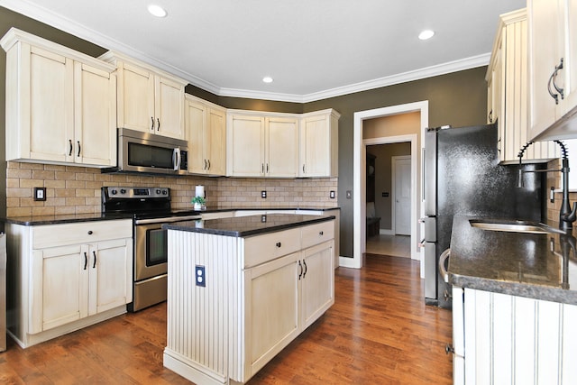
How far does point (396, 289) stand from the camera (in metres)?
3.21

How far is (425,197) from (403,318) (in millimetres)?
1168

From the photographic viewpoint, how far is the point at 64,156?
2.37 meters

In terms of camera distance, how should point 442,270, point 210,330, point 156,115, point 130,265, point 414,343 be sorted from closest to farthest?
point 442,270
point 210,330
point 414,343
point 130,265
point 156,115

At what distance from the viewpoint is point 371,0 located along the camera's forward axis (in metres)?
2.32

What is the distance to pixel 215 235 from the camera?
62.3 inches

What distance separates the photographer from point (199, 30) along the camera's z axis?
276 cm

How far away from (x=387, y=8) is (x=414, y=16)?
309 millimetres

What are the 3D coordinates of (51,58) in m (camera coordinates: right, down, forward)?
(-1.91, -1.08, 2.27)

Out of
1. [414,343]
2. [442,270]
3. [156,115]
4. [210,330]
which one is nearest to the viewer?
[442,270]

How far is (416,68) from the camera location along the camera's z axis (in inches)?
143

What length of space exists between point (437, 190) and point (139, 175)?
320 centimetres

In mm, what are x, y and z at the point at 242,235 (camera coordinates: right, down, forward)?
(-245, 228, 1482)

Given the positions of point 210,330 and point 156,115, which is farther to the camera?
point 156,115

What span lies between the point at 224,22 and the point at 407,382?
10.4 feet

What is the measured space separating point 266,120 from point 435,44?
7.86ft

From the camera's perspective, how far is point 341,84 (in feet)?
13.8

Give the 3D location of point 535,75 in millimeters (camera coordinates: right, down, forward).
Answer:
(982, -467, 1120)

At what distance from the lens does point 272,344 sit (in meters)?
1.74

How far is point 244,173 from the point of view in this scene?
4.29 m

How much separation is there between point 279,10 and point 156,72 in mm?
1507

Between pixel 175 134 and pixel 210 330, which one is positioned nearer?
pixel 210 330
